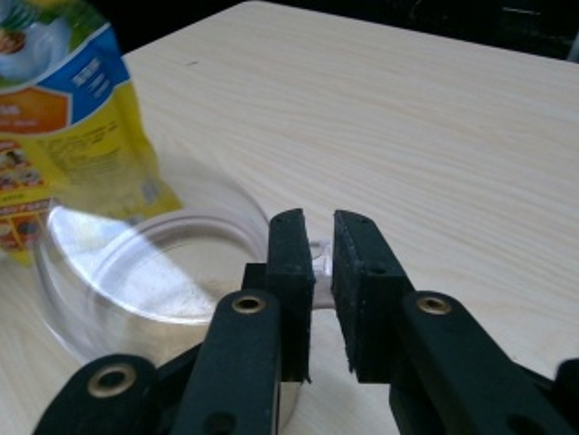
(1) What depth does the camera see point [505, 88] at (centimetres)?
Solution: ~40.3 centimetres
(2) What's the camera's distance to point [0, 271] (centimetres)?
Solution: ~28.2 centimetres
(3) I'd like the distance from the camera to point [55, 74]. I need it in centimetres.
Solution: ~20.0 centimetres
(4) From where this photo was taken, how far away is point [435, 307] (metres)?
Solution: ~0.071 metres
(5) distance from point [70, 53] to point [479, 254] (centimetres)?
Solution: ~26.7 centimetres
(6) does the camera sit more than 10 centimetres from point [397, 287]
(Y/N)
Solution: N
